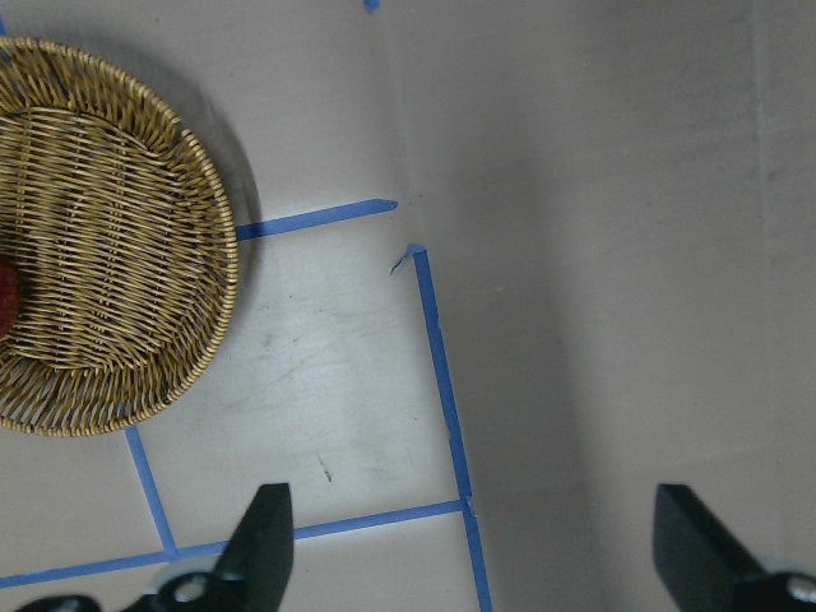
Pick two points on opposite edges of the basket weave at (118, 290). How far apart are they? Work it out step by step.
Actual size ~ 22.8 cm
Opposite edges: (118, 69), (118, 427)
Apparent size = 427 - 69 = 358 px
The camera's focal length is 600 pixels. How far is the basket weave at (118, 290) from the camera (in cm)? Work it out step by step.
Distance from the camera = focal length * actual size / apparent size = 600 * 22.8 / 358 = 38.2 cm
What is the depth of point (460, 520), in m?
0.46
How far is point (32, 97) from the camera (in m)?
0.37
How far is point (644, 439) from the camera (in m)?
0.46
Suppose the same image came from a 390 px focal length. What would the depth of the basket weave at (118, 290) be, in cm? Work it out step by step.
Distance from the camera = focal length * actual size / apparent size = 390 * 22.8 / 358 = 24.8 cm
